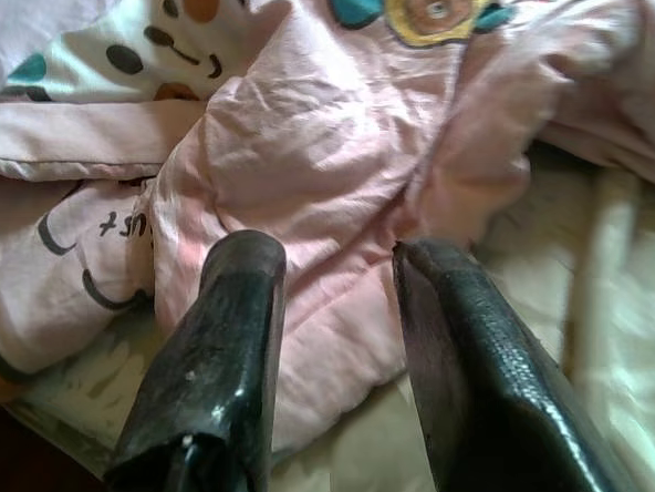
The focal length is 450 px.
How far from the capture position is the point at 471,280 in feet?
0.23

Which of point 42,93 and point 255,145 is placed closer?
point 255,145

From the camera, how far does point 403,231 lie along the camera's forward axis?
0.25 m

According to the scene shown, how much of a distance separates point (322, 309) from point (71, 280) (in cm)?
12.8

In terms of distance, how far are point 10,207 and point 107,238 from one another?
59 mm

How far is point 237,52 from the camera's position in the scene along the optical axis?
0.835 feet

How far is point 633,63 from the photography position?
0.24m

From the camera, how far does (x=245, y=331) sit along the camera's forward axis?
6.1 cm

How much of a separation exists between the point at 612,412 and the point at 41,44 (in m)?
0.44

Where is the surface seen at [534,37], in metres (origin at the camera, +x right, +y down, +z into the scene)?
(0.108, -0.109, 0.227)

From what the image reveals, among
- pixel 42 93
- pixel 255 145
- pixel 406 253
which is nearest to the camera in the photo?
pixel 406 253

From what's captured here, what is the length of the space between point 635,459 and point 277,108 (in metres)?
0.25

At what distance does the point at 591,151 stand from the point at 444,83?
0.11m

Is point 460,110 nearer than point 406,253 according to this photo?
No

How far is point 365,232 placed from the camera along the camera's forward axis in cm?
25.4

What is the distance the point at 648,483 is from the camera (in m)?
0.21

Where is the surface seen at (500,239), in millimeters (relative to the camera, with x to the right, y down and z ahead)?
(107, -4, 275)

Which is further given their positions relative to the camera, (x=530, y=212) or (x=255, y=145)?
(x=530, y=212)

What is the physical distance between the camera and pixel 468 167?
229 mm

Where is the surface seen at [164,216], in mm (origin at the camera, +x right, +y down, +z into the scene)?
(-79, -14, 211)

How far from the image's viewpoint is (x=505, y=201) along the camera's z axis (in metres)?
0.23

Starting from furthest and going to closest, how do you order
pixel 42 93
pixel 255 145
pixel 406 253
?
1. pixel 42 93
2. pixel 255 145
3. pixel 406 253

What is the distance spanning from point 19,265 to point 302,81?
0.17 metres
